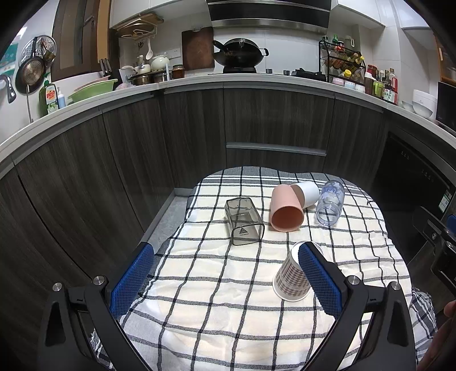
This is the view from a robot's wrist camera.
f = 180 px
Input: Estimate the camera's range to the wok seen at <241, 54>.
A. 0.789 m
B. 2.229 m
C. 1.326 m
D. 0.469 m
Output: A.
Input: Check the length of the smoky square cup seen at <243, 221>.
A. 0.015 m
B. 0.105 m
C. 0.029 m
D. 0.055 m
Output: B.
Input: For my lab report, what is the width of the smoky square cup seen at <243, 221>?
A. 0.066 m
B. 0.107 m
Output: A.
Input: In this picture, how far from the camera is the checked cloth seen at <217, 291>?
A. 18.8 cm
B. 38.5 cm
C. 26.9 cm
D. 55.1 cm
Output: C.
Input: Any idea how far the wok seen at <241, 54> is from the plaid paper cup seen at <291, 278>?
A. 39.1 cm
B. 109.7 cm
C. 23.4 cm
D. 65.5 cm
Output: B.
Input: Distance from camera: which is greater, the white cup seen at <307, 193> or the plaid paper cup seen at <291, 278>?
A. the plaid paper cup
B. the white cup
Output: B.
